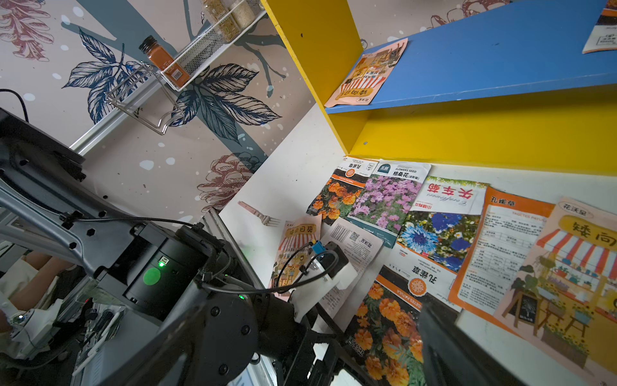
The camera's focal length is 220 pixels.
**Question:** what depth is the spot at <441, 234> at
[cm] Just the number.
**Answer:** 34.1

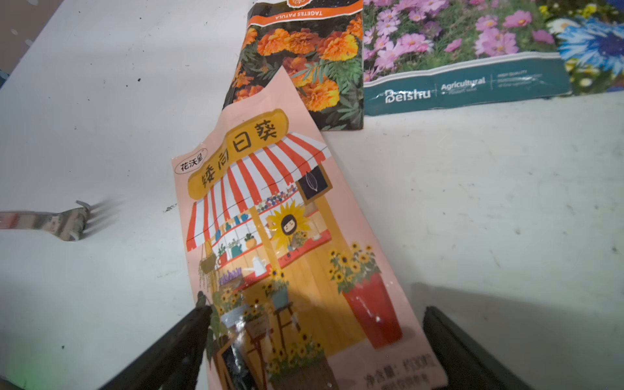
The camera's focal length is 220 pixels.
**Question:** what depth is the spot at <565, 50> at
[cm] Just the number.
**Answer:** 12.8

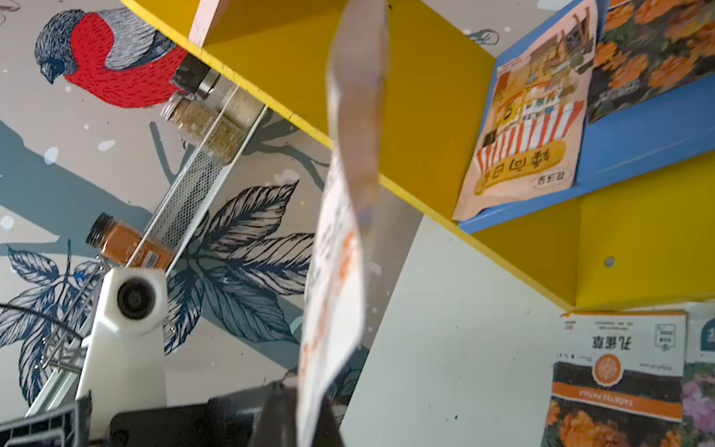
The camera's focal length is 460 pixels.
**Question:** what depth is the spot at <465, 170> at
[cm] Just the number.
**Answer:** 43.6

